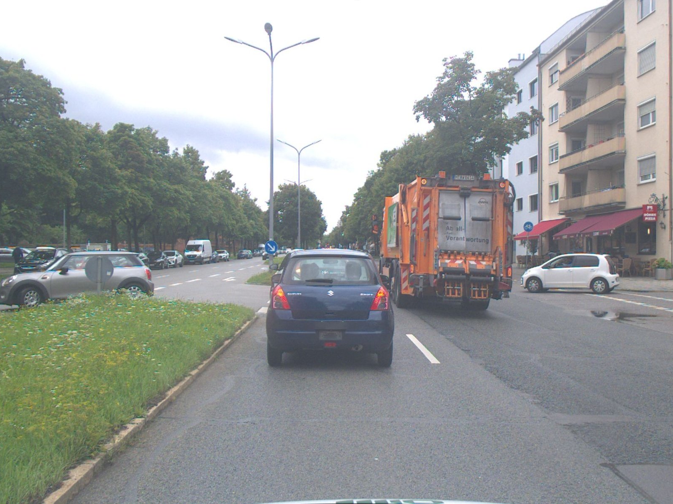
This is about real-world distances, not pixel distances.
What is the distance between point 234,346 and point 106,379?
4.28 m

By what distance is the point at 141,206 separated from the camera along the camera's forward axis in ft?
173

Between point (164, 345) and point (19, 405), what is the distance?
120 inches

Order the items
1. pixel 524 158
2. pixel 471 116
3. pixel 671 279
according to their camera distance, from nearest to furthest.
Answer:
pixel 671 279 < pixel 471 116 < pixel 524 158

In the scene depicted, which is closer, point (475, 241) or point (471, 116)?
point (475, 241)

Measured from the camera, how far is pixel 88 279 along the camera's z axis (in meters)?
17.5

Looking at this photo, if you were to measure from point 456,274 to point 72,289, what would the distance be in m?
9.64

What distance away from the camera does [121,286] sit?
698 inches

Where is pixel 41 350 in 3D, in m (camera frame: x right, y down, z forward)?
(-3.69, 1.17, 8.59)

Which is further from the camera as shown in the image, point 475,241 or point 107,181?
point 107,181

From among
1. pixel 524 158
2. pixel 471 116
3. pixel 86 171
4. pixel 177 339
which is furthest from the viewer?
pixel 524 158

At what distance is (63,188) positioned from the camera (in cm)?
3602

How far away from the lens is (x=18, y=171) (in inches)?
1333

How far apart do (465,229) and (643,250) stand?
23.9 meters

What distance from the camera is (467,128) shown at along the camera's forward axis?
37.3 meters

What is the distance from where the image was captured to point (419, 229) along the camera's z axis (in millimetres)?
15713

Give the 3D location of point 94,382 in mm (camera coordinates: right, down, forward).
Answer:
(-2169, 1121, 6157)

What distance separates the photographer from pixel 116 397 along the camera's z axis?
5.72 metres

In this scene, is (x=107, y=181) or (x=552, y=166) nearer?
(x=107, y=181)

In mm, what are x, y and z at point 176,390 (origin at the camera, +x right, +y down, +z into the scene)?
(-1622, 1337, 6919)

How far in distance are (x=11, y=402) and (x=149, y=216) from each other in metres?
58.3

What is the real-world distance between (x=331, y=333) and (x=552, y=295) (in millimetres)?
17451

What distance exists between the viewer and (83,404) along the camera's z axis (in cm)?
514
